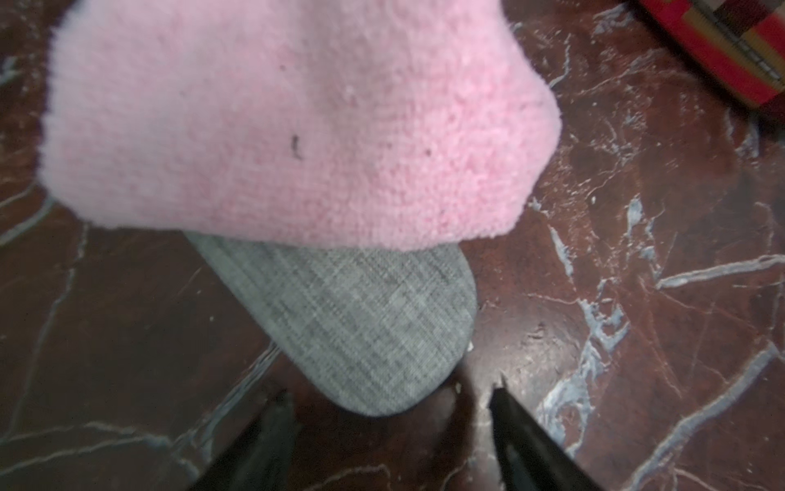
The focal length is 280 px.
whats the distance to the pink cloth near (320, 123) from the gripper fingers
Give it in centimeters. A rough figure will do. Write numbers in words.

eight centimetres

